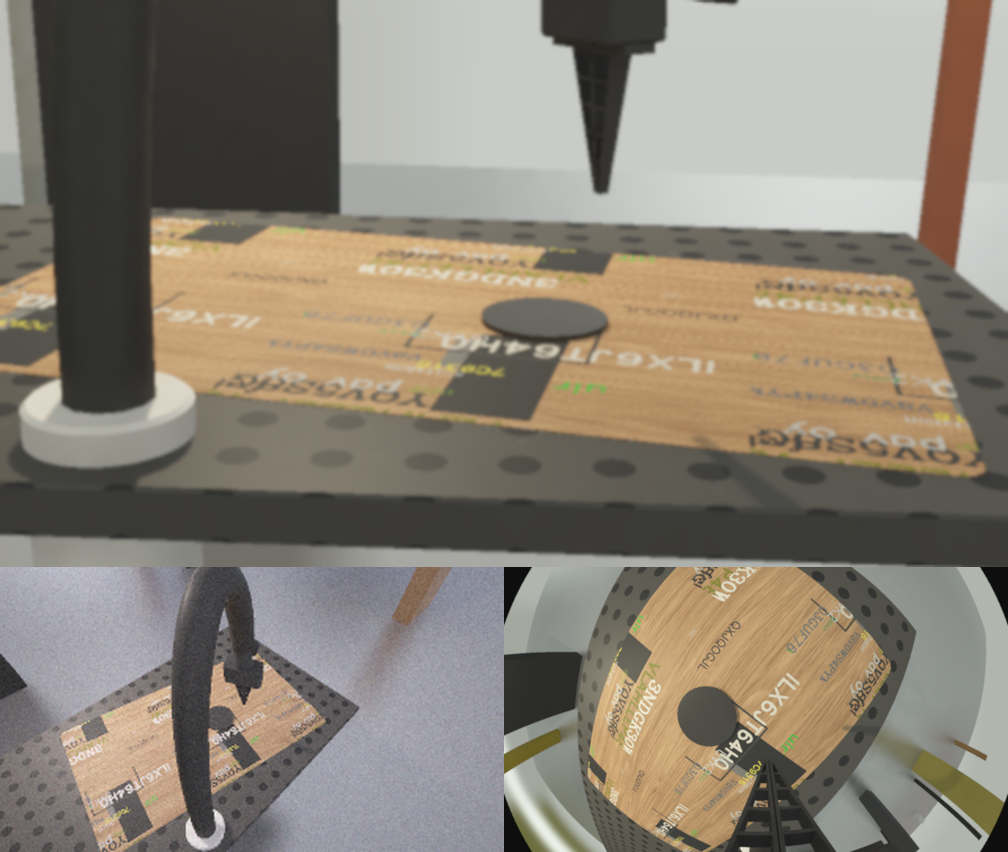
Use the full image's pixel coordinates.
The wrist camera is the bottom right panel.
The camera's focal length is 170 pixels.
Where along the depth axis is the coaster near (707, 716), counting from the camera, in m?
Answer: 0.229 metres.
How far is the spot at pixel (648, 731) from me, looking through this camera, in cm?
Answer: 23.7 centimetres.
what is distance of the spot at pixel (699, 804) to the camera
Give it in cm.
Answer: 27.1 centimetres.
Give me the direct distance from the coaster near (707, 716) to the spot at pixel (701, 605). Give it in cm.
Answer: 16.4 centimetres.
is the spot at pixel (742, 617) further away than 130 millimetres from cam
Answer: Yep.
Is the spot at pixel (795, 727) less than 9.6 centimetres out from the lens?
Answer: Nope.
